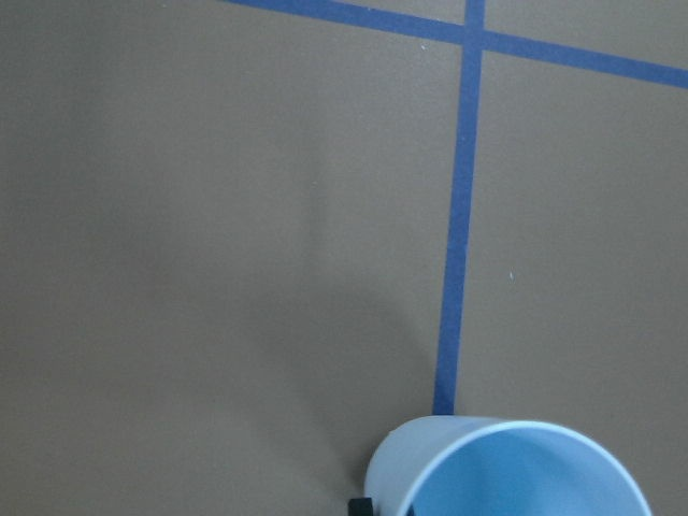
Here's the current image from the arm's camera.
**The spot at pixel [669, 80] — depth?
A) 267 millimeters B) 1120 millimeters C) 547 millimeters**
A) 267 millimeters

**What distance separates the spot at pixel [529, 339] from the camera?
A) 156 millimeters B) 245 millimeters**
B) 245 millimeters

**What depth does the camera see the spot at pixel [396, 275] at?
A) 237 millimeters B) 371 millimeters C) 151 millimeters**
A) 237 millimeters

**Estimate depth: the spot at pixel [349, 273].
A) 79 millimeters B) 400 millimeters C) 136 millimeters D) 233 millimeters**
D) 233 millimeters

